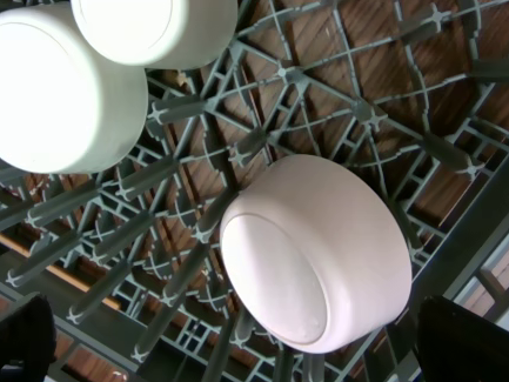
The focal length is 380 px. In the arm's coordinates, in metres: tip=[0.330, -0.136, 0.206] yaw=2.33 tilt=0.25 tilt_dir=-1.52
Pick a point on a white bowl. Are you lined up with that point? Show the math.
White bowl: pixel (316, 256)
Spot straight below the gripper: (278, 179)
Offset right in the image ≈ 0.023 m
Offset up in the image ≈ -0.027 m
Image right, in the arm's axes = (cos(yaw), sin(yaw)) = (cos(2.33), sin(2.33)) = (-0.688, 0.725)
Image up, in the arm's axes = (-sin(yaw), cos(yaw)) = (-0.725, -0.688)
Move = offset right · image right + offset up · image up = 0.023 · (-0.688, 0.725) + (-0.027) · (-0.725, -0.688) = (0.004, 0.035) m
Goal = tip + move = (0.330, -0.136) + (0.004, 0.035) = (0.334, -0.101) m
Distance to move = √(0.004² + 0.035²) = 0.035 m
Lined up (within 0.02 m)? 0.035 ≥ 0.02, so no
